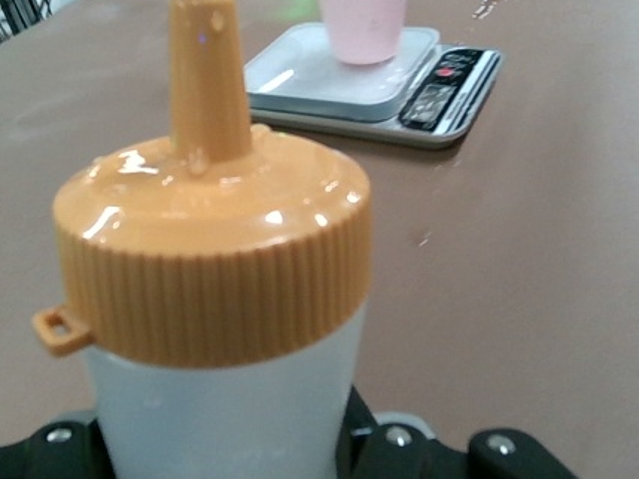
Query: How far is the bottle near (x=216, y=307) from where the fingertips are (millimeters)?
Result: 93 mm
